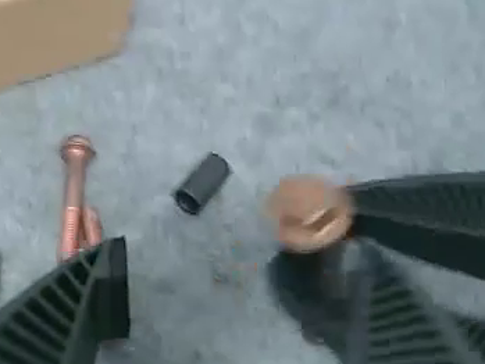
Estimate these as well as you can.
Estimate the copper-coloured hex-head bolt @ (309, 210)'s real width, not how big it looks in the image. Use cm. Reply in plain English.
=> I'd say 2.0 cm.
